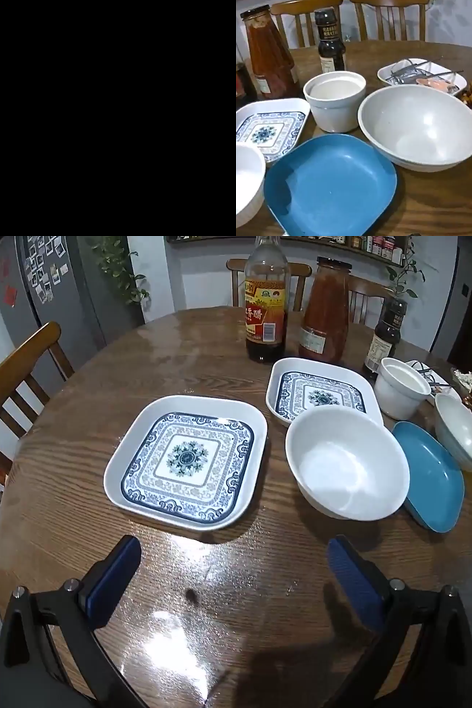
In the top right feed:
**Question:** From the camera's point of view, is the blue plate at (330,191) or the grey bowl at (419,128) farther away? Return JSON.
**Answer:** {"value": "grey bowl"}

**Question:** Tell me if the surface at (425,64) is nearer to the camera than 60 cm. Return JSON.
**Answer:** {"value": true}

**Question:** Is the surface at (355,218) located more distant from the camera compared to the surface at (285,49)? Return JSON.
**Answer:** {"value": false}

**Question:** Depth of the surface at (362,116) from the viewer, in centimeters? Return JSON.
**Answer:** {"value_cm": 24.5}

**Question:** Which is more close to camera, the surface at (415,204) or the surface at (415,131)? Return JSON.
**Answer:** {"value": "surface at (415,204)"}

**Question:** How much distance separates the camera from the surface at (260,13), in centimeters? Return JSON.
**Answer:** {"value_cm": 29.3}

